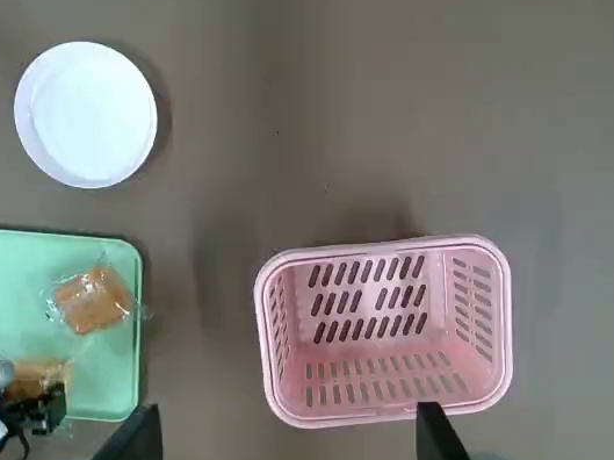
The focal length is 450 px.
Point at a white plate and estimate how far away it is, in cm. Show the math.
Pixel: (85, 105)
Edges: (85, 42), (85, 187)
Apparent size = 187 - 42 = 145 px
Real size ≈ 18.5 cm
Depth = focal length × real size / apparent size = 450 × 18.5 / 145 = 57.4 cm
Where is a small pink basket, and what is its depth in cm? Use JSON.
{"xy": [374, 329], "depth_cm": 64.3}
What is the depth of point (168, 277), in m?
0.628
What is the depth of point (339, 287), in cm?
63.3
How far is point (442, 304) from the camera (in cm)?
63.8
